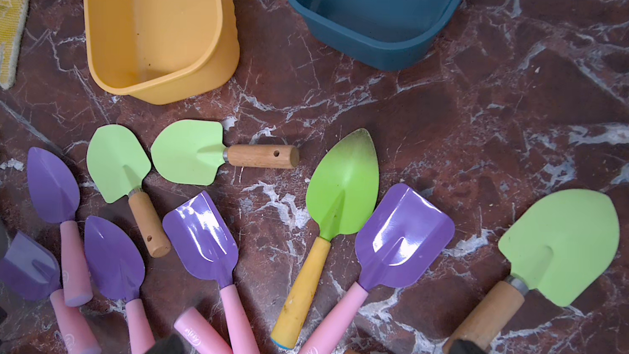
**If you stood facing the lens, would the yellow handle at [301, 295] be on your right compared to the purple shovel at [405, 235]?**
Yes

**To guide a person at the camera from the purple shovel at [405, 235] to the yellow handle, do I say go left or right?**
Left

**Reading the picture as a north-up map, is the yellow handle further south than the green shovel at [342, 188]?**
Yes

